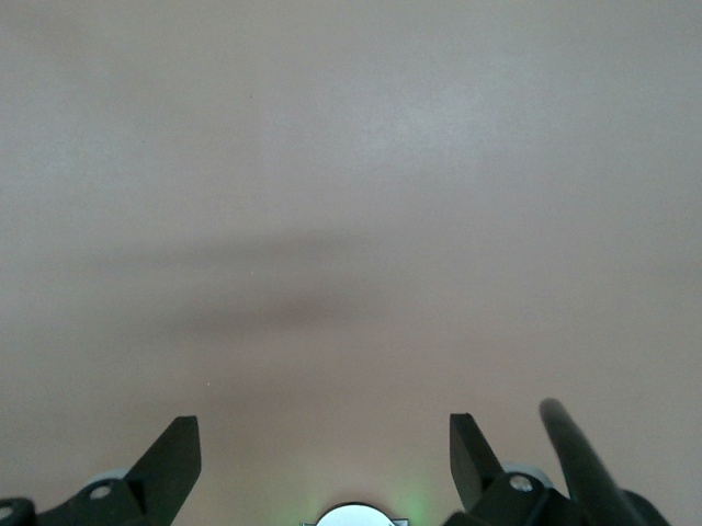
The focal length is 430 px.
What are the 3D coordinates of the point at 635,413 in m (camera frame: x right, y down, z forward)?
(0.457, 0.242, 0.682)

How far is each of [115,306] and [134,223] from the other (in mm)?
136

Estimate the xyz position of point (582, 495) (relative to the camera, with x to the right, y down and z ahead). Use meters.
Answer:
(0.064, 0.065, 0.118)

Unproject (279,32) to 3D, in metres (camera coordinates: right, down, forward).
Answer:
(-0.101, -0.316, 0.572)

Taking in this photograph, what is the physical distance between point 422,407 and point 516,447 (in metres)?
0.173

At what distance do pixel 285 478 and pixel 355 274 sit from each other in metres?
0.373

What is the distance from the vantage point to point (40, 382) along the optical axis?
0.680 metres

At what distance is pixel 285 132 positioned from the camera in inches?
23.59

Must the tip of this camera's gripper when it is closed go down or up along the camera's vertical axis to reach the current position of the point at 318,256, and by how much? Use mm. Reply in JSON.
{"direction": "up", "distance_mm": 71}

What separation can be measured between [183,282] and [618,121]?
0.672m

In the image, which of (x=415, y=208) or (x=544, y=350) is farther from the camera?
(x=544, y=350)

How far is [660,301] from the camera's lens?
0.641 meters

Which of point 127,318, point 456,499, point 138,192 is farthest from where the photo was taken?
point 456,499

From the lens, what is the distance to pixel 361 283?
2.113 ft

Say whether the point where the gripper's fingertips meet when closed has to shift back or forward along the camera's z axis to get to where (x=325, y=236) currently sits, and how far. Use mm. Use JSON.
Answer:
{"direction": "forward", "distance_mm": 466}

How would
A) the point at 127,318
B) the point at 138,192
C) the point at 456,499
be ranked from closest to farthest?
the point at 138,192 → the point at 127,318 → the point at 456,499

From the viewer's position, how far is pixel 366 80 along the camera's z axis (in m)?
0.583

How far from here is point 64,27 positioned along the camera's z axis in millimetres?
573

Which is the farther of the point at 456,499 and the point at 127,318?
the point at 456,499

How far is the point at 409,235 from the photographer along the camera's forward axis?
0.628 meters

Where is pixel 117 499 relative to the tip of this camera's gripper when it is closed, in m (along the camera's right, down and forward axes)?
(-0.046, -0.003, -0.063)

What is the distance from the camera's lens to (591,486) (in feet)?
0.563

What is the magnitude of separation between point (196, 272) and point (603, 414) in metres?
0.686

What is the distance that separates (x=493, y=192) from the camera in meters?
0.613

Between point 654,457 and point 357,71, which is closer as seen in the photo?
point 357,71

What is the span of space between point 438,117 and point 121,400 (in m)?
0.662

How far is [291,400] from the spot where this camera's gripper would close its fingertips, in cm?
55.1
